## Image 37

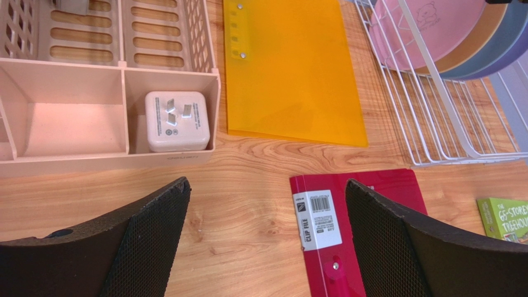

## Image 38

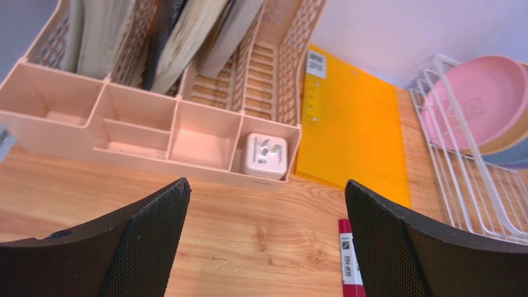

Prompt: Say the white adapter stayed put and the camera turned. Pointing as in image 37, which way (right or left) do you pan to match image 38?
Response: Left

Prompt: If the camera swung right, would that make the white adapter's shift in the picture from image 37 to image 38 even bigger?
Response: No

